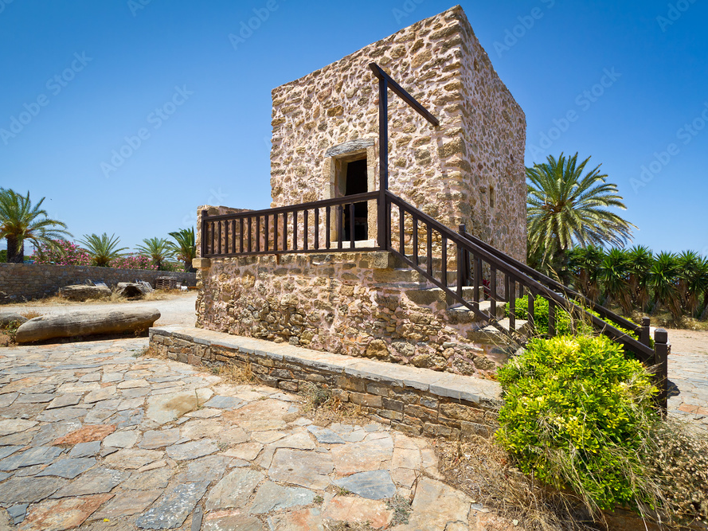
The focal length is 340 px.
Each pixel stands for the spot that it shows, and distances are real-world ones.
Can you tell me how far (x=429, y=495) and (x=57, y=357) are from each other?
698 centimetres

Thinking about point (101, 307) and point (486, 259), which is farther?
point (101, 307)

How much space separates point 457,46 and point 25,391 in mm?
7922

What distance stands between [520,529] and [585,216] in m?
15.9

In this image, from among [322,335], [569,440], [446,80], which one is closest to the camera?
[569,440]

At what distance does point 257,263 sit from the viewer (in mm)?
5671

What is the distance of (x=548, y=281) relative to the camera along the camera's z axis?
167 inches

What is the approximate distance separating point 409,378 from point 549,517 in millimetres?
1539

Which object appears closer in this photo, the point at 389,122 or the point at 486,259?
the point at 486,259

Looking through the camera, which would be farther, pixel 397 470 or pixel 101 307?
pixel 101 307

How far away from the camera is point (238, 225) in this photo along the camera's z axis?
7.19m

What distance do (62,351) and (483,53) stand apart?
32.8ft

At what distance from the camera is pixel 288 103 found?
7862mm

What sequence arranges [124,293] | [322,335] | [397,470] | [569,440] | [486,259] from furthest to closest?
[124,293]
[322,335]
[486,259]
[397,470]
[569,440]

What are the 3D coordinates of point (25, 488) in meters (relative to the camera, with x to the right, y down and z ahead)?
(-2.36, 1.60, 2.48)

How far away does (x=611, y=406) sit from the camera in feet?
7.02

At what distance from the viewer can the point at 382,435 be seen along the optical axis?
3322 millimetres

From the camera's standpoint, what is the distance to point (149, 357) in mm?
6311

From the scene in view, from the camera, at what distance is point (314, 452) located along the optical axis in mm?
3010

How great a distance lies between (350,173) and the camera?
9.04m

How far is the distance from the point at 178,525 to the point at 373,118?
635cm

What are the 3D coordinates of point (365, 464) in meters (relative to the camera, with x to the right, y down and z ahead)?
(0.10, 1.64, 2.83)

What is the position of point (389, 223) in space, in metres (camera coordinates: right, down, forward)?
(0.44, -0.53, 4.24)
